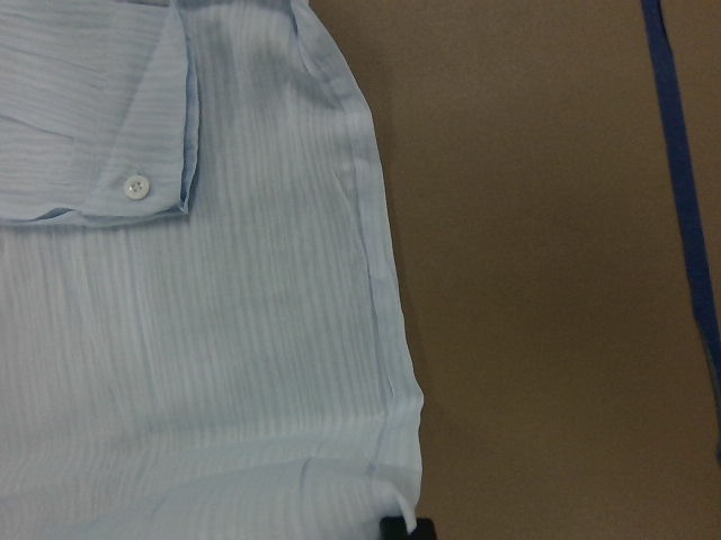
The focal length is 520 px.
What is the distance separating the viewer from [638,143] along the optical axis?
23.8cm

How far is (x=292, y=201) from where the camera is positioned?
0.827ft

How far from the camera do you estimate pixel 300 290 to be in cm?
25.2

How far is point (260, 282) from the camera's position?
0.254m

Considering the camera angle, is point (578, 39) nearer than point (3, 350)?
Yes

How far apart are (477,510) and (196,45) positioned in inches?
10.30

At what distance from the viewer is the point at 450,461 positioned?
0.246 meters

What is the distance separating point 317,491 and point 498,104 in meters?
0.185

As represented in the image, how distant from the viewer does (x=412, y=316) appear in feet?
0.812

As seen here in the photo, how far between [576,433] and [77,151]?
0.911 ft

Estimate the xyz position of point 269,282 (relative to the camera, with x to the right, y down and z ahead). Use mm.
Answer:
(-45, 7, 254)

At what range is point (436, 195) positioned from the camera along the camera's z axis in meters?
0.247

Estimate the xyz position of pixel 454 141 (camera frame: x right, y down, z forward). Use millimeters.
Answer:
(44, -60, 247)

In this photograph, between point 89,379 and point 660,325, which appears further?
point 89,379

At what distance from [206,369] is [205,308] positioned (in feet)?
0.098

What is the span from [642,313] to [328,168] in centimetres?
16.0

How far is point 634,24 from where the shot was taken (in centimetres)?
23.9

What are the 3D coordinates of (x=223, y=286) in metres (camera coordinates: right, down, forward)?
(-0.068, 0.009, 0.256)

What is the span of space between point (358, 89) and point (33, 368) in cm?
21.5

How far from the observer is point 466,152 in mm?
246

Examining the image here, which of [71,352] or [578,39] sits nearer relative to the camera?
[578,39]
